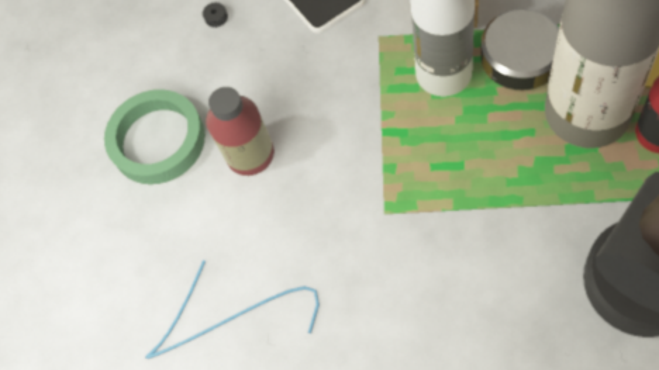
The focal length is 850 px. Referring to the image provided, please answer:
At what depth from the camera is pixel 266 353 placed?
0.80 m

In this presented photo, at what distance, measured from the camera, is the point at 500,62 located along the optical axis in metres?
0.85

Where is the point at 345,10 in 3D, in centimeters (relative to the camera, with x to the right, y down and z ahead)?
(1.8, -19.6, 94.1)

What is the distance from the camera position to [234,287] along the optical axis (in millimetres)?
833

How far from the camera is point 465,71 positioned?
857mm

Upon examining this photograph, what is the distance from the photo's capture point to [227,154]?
33.04 inches

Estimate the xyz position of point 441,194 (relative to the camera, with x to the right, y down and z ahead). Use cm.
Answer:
(11.2, 1.0, 84.2)

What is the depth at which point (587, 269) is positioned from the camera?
0.76 metres

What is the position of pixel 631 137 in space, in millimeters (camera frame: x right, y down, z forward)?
(305, -48, 840)

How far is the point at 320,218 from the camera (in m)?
0.85

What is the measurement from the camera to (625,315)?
73.7 centimetres

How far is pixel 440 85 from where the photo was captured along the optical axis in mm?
867
